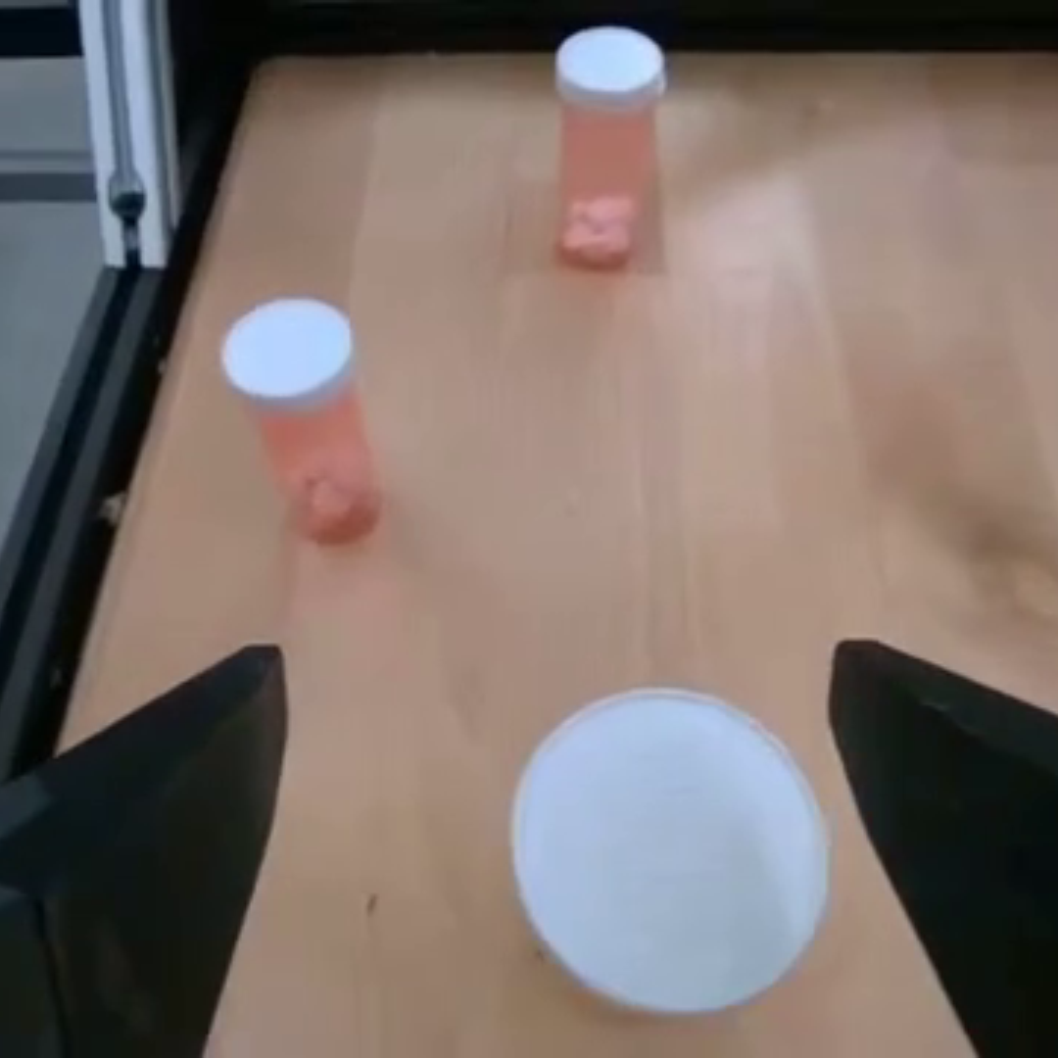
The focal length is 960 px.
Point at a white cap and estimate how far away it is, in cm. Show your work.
Pixel: (612, 63)
Endpoints: (556, 67), (662, 67)
Apparent span = 662 − 556 = 106 px
True span ≈ 2.7 cm
Depth = focal length × true span ÷ apparent span = 960 × 2.7 ÷ 106 = 24.5 cm
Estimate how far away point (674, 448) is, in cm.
25.6
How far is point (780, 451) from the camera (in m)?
0.254
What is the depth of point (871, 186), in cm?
30.8
